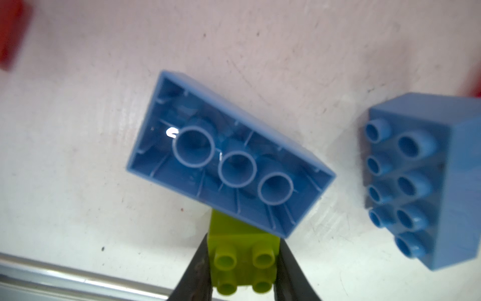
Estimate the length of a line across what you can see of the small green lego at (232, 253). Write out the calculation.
Physical span ≈ 3.0 cm
Edge pixels: (208, 251), (276, 258)
Span in the image = sqrt((276 - 208)^2 + (258 - 251)^2) = 68 px
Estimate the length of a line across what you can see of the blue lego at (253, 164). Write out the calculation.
Physical span ≈ 6.3 cm
Edge pixels: (144, 117), (320, 194)
Span in the image = sqrt((320 - 144)^2 + (194 - 117)^2) = 192 px
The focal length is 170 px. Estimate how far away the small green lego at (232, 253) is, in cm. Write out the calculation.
Depth = focal length * physical span / span in the image = 170 * 3.0 / 68 = 7.5 cm
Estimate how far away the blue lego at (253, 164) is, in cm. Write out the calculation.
Depth = focal length * physical span / span in the image = 170 * 6.3 / 192 = 5.6 cm
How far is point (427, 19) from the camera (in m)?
0.066
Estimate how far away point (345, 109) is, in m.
0.076
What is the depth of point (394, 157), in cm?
7.0
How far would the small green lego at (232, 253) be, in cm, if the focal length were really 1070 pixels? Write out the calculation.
Depth = focal length * physical span / span in the image = 1070 * 3.0 / 68 = 47.2 cm
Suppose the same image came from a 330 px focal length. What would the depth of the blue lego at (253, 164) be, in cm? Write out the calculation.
Depth = focal length * physical span / span in the image = 330 * 6.3 / 192 = 10.8 cm
